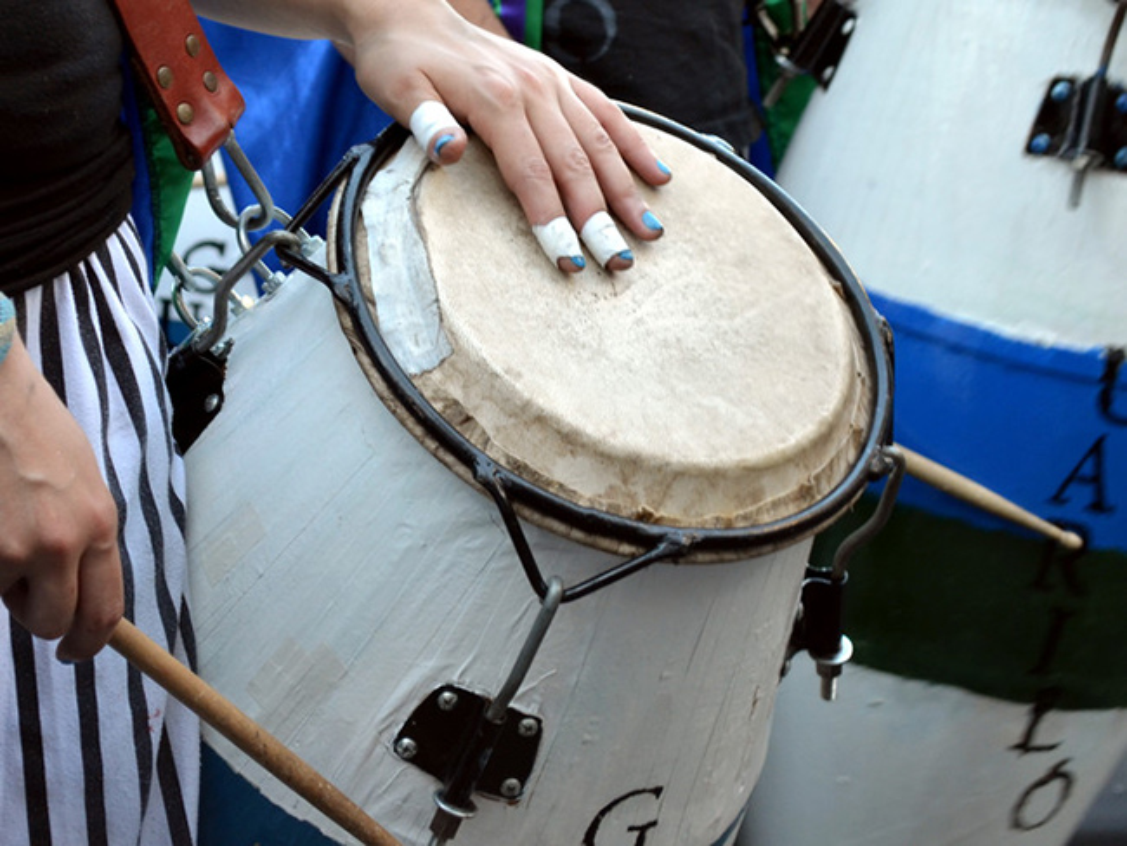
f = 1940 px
Query: Of the two, the drum head and the wooden drumstick @ <983, 498>, which one is farther back?
Result: wooden drumstick
Query: Which is at a greater distance from the camera, the drum lug @ <833, 586> or the spot at pixel <942, 397>?
Result: spot at pixel <942, 397>
Query: How far back from the lens is the spot at pixel <1023, 103>? Give it in centimetres.
Result: 114.2
Query: Would the spot at pixel <678, 418> be farther from the viewpoint than the spot at pixel <1072, 581>? True or false?
Result: False
